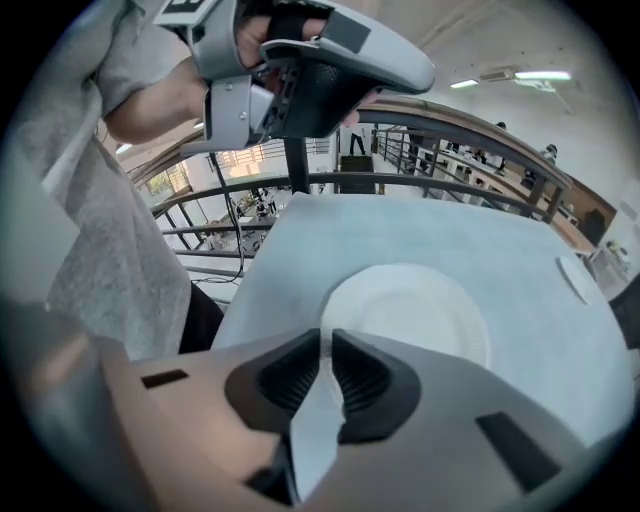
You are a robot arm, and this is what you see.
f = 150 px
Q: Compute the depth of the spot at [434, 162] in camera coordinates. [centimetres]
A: It's roughly 149.4 cm from the lens.
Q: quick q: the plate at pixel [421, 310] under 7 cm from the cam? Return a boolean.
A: false
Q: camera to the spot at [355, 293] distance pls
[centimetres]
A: The camera is 14.5 cm from the spot at [355, 293].
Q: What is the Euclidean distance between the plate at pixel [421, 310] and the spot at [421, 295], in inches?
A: 0.6 in or so.
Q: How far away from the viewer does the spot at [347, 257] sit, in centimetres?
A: The camera is 19.6 cm from the spot at [347, 257].
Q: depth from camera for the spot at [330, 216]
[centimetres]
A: Its depth is about 27.3 cm.
